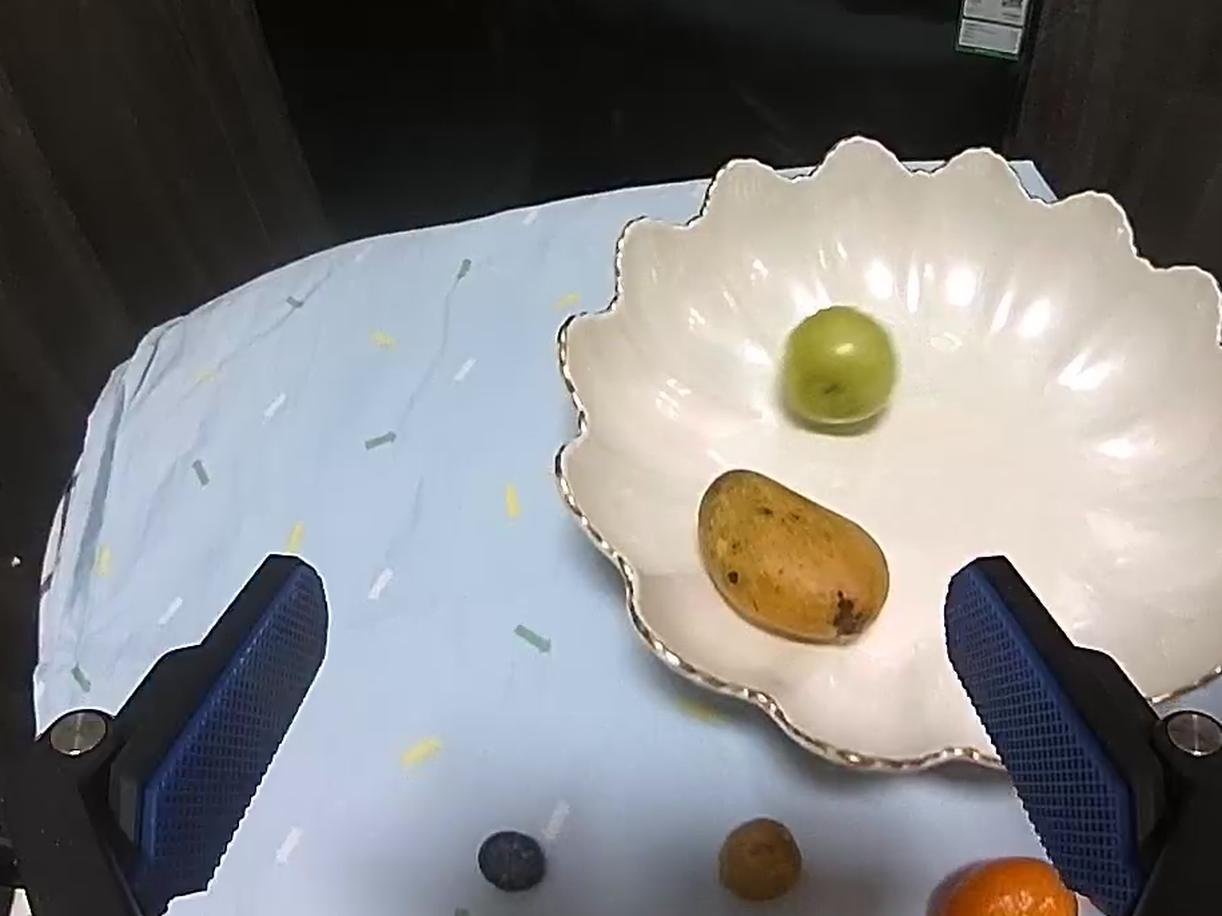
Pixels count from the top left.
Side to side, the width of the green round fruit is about 0.048 metres.
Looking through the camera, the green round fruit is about 0.316 metres away.
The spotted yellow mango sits 0.258 metres from the camera.
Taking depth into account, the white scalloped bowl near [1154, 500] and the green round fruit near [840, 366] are 0.146 metres apart.
